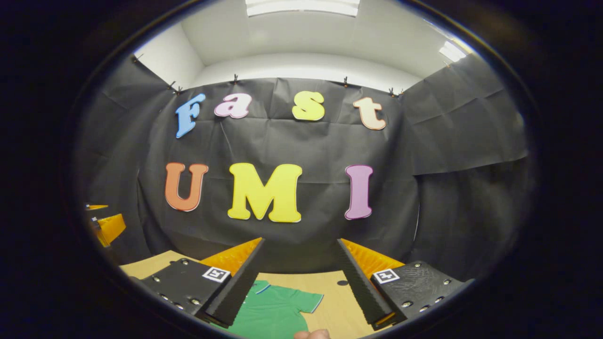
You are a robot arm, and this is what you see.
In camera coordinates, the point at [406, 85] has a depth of 143.4 cm.
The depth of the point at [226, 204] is 65.4 cm.
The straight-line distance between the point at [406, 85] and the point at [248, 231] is 263.0 cm.
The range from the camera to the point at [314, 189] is 70.3 cm.
